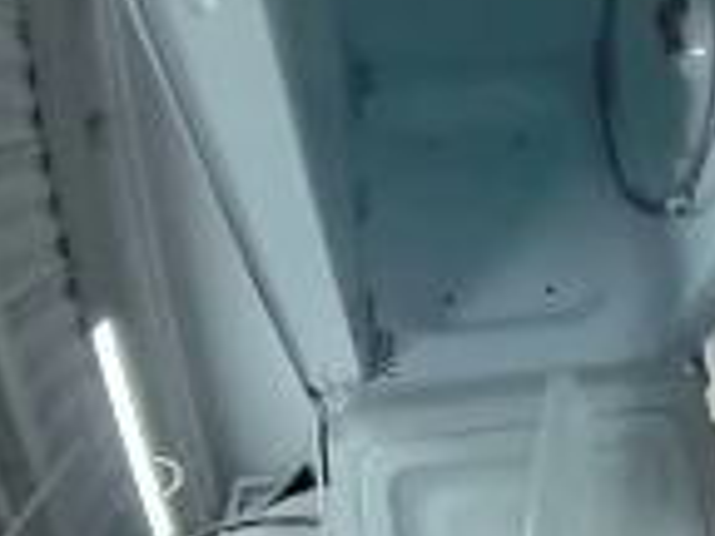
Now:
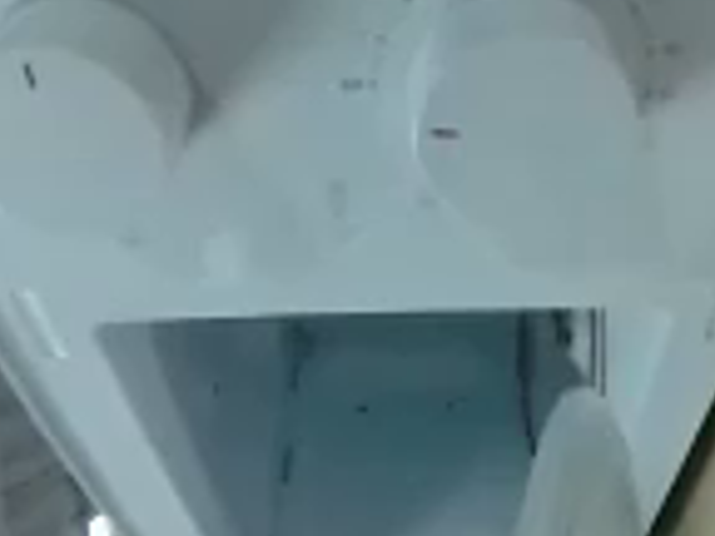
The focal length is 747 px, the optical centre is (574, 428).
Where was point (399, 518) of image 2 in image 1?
[482, 252]
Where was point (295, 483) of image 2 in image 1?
[372, 220]
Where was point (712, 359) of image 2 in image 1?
out of view
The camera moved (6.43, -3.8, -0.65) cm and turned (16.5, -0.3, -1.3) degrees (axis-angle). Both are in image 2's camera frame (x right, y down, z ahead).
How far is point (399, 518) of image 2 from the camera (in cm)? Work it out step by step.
Match in image 1: (482, 252)
Lens distortion: small
Corrected for the turn = (482, 252) rotated by (-16.5, 0.3, 1.3) degrees = (490, 468)
Parallax in x = 490 − 399 = 91 px
Pixels from centre = 490 − 574 = -84 px
Depth = (focal length × move right − pixels from centre × move ahead) / parallax = (747 × 6.43 − (-84) × (-0.65)) / 91 = (4803.21 − 54.6) / 91 = 4748.61 / 91 = 52.2 cm
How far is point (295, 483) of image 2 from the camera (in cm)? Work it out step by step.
Match in image 1: (372, 220)
Lens distortion: too large to triangulate
Estimated depth ≈ 50.1 cm
